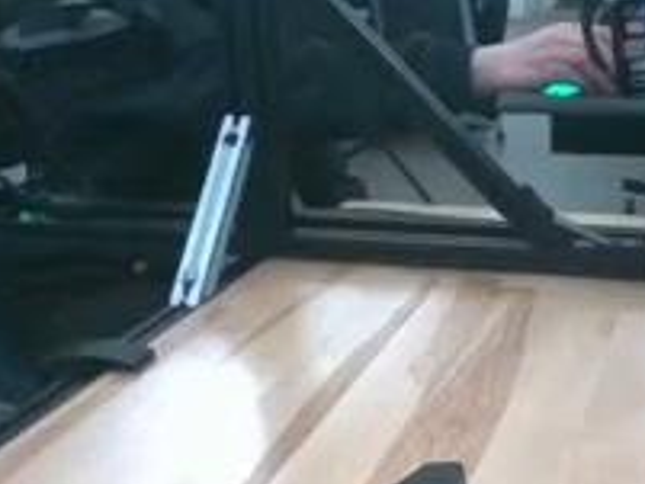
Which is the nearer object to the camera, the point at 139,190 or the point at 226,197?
the point at 226,197

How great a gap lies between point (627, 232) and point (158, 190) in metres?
0.397

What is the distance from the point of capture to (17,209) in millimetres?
925

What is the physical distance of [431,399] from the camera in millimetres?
567

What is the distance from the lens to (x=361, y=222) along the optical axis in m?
0.858

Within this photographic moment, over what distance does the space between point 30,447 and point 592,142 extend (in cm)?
74.7

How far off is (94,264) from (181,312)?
0.183 m

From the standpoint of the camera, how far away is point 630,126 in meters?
1.095

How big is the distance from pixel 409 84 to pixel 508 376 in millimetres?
261

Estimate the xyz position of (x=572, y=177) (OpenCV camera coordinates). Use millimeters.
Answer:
(280, -74, 1160)

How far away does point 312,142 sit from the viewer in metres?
0.837

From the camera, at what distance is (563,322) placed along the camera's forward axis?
2.167 feet

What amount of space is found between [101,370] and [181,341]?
5.6cm

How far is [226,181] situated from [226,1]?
0.407ft

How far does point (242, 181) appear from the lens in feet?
2.588

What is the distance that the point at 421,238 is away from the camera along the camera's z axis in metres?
0.815

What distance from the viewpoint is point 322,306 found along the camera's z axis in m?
0.724

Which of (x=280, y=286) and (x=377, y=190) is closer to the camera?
(x=280, y=286)

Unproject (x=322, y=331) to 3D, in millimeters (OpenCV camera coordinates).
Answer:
(2, 57, 676)

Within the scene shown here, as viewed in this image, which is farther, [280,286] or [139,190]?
[139,190]

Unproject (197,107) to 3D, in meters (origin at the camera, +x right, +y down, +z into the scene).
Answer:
(-0.095, -0.108, 0.911)
